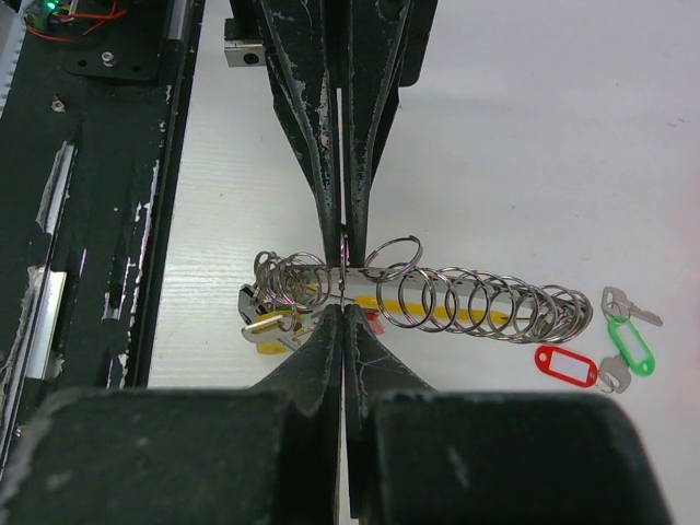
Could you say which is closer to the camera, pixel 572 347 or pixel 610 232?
pixel 572 347

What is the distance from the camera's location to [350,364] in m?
0.09

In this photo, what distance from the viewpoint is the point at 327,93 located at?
122 mm

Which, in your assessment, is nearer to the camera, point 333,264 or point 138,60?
point 333,264

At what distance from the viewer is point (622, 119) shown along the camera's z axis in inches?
15.62

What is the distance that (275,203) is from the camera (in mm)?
322

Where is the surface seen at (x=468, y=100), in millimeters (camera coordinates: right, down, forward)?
(106, -146, 378)

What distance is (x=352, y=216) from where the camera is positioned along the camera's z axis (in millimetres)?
136

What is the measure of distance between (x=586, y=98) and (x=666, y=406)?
0.28m

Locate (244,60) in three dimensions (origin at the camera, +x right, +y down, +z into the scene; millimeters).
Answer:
(-42, -80, 167)

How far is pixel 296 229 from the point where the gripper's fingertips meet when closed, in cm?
17.8

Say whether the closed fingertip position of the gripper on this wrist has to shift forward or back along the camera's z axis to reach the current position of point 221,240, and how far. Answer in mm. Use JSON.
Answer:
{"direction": "forward", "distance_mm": 158}

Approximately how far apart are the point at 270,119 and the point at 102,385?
227mm

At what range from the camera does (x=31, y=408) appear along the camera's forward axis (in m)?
0.26

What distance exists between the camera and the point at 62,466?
0.101 feet

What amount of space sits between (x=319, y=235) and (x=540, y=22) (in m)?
0.32

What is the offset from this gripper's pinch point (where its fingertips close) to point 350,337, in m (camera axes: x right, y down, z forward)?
(0.002, 0.002, -0.040)

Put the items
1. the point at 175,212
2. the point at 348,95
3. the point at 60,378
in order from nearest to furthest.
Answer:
the point at 348,95
the point at 60,378
the point at 175,212

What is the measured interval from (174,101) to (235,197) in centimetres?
9.7

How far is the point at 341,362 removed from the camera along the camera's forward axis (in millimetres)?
96

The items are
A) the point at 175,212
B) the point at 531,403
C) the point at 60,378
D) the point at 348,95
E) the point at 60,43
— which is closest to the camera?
the point at 531,403

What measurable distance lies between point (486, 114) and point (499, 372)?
222 millimetres

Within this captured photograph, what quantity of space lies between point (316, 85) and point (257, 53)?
6.0 cm

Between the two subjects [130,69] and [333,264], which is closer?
[333,264]

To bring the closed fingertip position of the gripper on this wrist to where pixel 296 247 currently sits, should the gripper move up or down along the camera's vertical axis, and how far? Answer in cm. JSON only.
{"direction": "up", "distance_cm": 2.9}

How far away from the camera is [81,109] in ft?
1.05

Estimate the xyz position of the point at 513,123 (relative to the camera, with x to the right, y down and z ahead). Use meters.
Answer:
(0.145, -0.125, 0.377)
